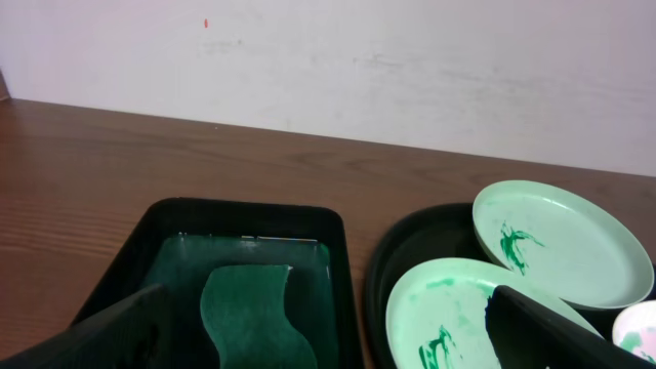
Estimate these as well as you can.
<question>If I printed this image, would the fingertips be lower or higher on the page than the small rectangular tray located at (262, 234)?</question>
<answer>The fingertips are lower in the image.</answer>
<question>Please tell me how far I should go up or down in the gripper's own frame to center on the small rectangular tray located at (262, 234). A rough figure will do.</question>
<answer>For the arm to point straight at the small rectangular tray located at (262, 234), its up/down shift in the gripper's frame is 0.13 meters down.</answer>
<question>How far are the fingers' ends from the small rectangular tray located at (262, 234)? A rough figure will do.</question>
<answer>My estimate: 0.27 meters.</answer>
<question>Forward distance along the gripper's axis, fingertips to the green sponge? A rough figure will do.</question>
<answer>0.10 meters or so.</answer>
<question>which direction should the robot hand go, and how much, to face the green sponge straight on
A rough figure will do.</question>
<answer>0.05 meters to the left and 0.14 meters down to line up with the green sponge.</answer>
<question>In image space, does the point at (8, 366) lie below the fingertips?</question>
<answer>Yes.</answer>
